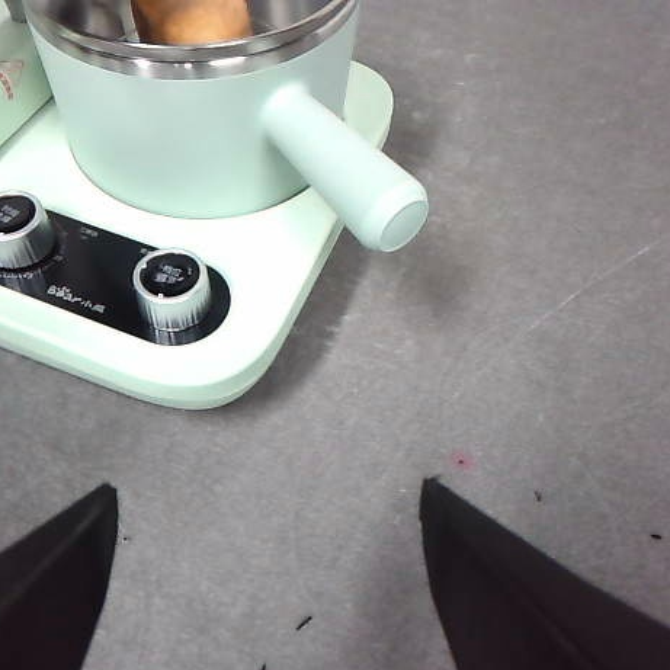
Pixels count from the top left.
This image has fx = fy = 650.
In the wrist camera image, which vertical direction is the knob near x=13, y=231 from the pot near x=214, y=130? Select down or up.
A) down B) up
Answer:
A) down
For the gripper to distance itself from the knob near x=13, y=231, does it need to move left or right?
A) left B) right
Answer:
B) right
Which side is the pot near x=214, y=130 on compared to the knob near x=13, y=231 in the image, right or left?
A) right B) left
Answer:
A) right
